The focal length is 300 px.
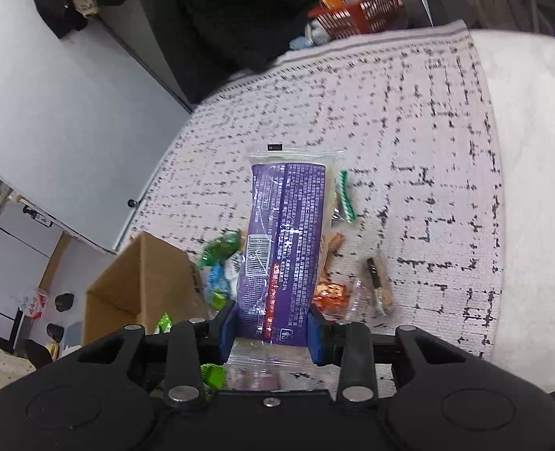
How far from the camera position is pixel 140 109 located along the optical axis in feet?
4.573

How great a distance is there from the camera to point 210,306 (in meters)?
0.315

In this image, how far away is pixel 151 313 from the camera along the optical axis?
24.9 centimetres

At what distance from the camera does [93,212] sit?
127.3 cm

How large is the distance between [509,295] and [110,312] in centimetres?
47.6

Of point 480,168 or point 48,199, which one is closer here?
point 480,168

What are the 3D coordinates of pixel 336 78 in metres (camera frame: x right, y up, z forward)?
(0.094, 0.233, 0.421)

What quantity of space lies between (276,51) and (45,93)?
1189 mm

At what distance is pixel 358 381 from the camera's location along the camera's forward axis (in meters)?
0.060

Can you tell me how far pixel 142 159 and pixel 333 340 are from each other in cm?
160.3

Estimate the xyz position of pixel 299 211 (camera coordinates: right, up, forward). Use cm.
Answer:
(1.1, 0.7, 14.4)

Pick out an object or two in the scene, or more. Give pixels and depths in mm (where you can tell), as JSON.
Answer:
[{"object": "long purple snack packet", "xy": [287, 245], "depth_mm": 139}, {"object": "brown bar", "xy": [381, 289], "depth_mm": 215}, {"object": "box", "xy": [136, 285]}, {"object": "white duvet", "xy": [534, 213]}, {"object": "orange packet", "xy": [329, 293], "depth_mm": 241}]

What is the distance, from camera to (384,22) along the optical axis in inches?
18.04

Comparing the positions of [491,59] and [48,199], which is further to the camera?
[48,199]

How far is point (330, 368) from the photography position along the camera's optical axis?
22.3 cm

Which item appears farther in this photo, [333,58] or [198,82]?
[198,82]

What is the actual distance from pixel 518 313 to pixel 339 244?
178 millimetres

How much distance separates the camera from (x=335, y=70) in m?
0.433
